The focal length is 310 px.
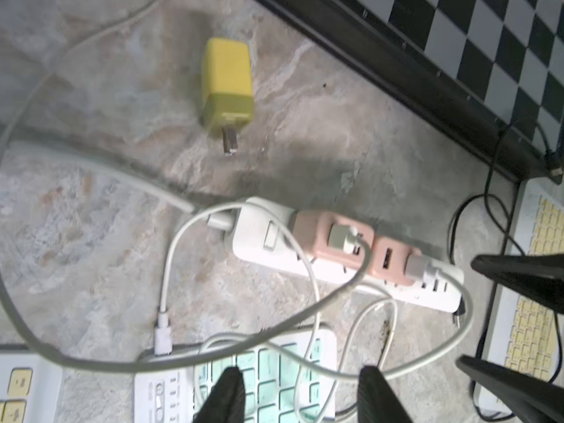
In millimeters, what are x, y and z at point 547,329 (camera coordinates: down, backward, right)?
(137, -365, 333)

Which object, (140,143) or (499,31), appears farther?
(499,31)

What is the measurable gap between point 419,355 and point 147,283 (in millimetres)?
252

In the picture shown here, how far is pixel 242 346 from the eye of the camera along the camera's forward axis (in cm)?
21.6

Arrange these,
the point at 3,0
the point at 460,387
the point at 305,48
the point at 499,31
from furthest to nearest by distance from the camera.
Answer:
the point at 460,387 → the point at 499,31 → the point at 305,48 → the point at 3,0

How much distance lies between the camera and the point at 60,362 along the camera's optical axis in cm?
19.0

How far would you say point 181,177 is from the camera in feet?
0.700

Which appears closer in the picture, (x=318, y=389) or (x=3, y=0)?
(x=3, y=0)

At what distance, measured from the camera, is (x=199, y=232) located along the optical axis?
8.59 inches

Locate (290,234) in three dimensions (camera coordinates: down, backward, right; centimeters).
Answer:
(1.5, -21.4, 0.7)

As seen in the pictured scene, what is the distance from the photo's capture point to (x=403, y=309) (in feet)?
0.935

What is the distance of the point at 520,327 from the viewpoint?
1.122 feet

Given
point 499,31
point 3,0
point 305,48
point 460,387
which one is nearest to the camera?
point 3,0

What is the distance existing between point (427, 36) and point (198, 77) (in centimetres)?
18.4

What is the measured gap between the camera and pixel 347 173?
0.261m

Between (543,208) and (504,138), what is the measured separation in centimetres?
14.8

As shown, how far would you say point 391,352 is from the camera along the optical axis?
280 mm

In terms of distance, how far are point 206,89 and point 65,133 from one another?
86 millimetres

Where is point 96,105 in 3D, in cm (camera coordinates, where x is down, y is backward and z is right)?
(-6.1, -19.5, -11.3)

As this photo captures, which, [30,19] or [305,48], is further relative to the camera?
[305,48]

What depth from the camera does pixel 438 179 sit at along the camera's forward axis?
0.300m

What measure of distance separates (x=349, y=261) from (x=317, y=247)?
0.96 inches

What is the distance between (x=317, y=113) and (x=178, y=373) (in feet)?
0.677
